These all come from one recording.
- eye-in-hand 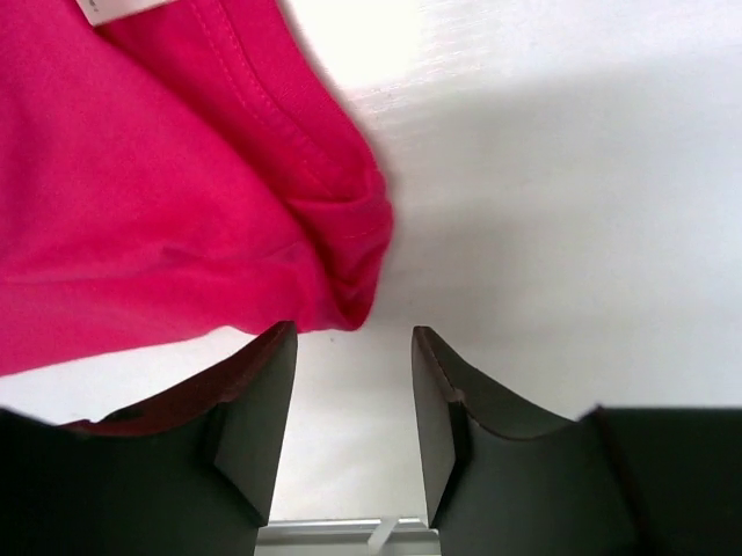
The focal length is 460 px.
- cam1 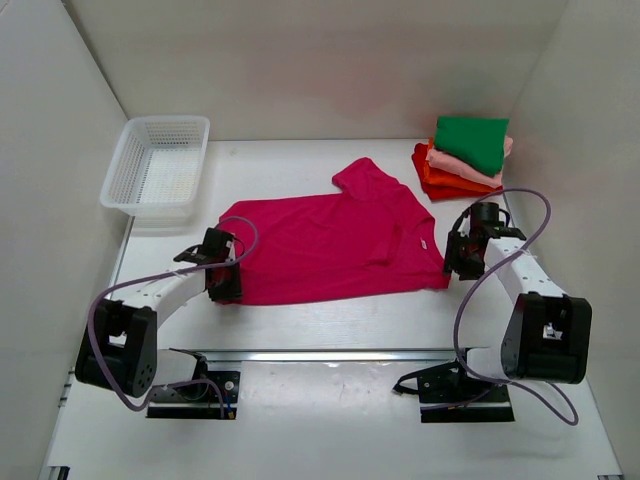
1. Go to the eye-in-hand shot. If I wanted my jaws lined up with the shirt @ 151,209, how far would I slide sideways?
Roughly 3.0 inches left for the shirt @ 151,209.
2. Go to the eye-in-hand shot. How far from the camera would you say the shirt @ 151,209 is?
It's 6.7 inches away.
